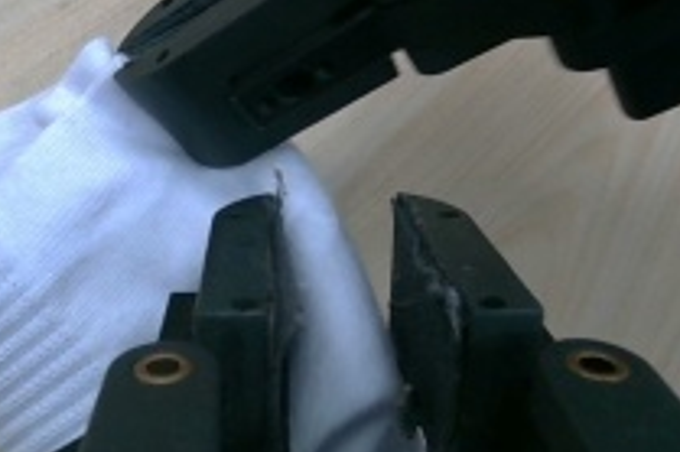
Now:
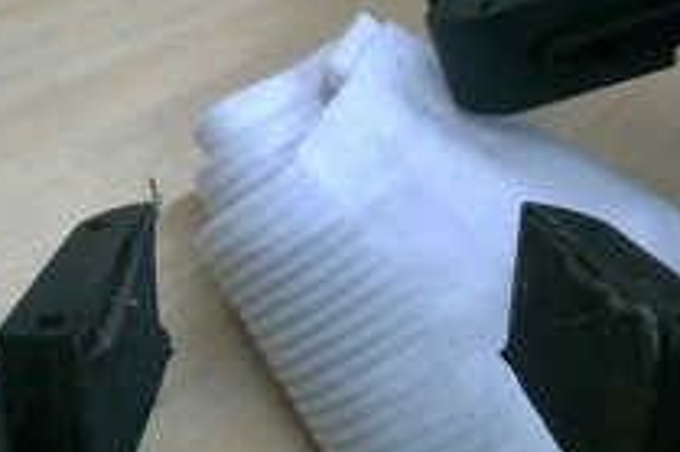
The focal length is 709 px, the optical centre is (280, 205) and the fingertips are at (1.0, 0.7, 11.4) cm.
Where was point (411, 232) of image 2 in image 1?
[116, 296]
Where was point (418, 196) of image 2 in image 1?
[129, 255]
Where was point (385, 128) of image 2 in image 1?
[94, 174]
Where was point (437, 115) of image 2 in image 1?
[168, 162]
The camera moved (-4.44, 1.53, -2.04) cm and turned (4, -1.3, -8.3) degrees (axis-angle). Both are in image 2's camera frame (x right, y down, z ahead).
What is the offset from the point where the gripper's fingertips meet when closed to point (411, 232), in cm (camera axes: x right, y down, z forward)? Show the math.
In image 1: (116, 296)
Lens distortion: small
With the camera's turn undone = (116, 296) rotated by (-4, 1.3, 8.3) degrees = (116, 322)
Disparity in x = 116 - 411 = -295 px
Pixels from centre = 116 - 280 = -164 px
Depth = (focal length · move right - pixels from centre · move ahead) / disparity = (709 · (-4.44) - (-164) · (-2.04)) / (-295) = (-3147.96 - 334.56) / (-295) = -3482.52 / (-295) = 11.8 cm
Right of the camera = (x - centre x) · depth / focal length = (411 - 280) · 11.8 / 709 = 2.2 cm
Down from the camera = (y - centre y) · depth / focal length = (232 - 205) · 11.8 / 709 = 0.4 cm
Offset = (right, down, depth) - fingertips = (2.2, 0.4, 11.8) - (1.0, 0.7, 11.4) = (1.2, -0.3, 0.4) cm
Is that point where the fingertips would close? maybe
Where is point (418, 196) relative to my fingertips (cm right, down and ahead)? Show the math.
In image 1: (129, 255)
Lens distortion: small
With the camera's turn undone = (129, 255) rotated by (-4, 1.3, 8.3) degrees = (136, 283)
Disparity in x = 136 - 418 = -282 px
Pixels from centre = 136 - 280 = -144 px
Depth = (focal length · move right - pixels from centre · move ahead) / disparity = (709 · (-4.44) - (-144) · (-2.04)) / (-282) = (-3147.96 - 293.76) / (-282) = -3441.72 / (-282) = 12.2 cm
Right of the camera = (x - centre x) · depth / focal length = (418 - 280) · 12.2 / 709 = 2.4 cm
Down from the camera = (y - centre y) · depth / focal length = (196 - 205) · 12.2 / 709 = -0.2 cm
Offset = (right, down, depth) - fingertips = (2.4, -0.2, 12.2) - (1.0, 0.7, 11.4) = (1.4, -0.9, 0.8) cm
Is that point where the fingertips would close? maybe
